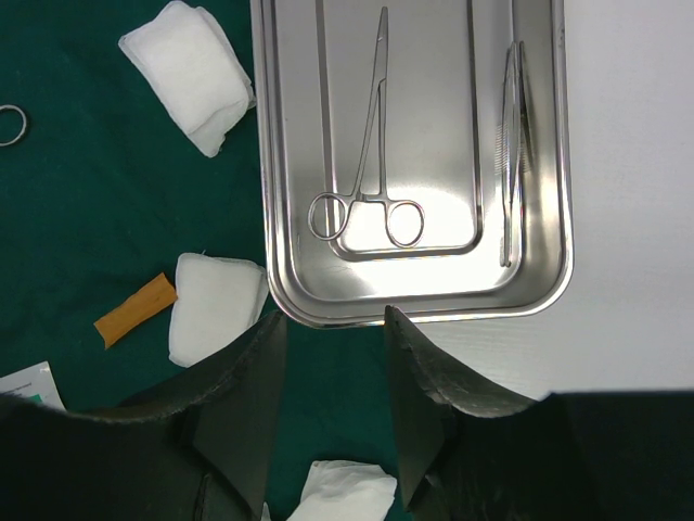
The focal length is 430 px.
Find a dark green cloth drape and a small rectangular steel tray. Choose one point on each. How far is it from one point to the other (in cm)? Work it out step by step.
Dark green cloth drape: pixel (110, 194), depth ≈ 26.6 cm
Small rectangular steel tray: pixel (449, 46), depth ≈ 25.4 cm
Offset across the image ≈ 22.7 cm
Depth offset = 26.6 - 25.4 = 1.2 cm
Total distance = √(offset across the image² + depth offset²) = √(22.7² + 1.2²) = 22.7 cm
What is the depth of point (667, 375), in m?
0.26
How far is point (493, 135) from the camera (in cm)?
25.6
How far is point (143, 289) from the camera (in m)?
0.27
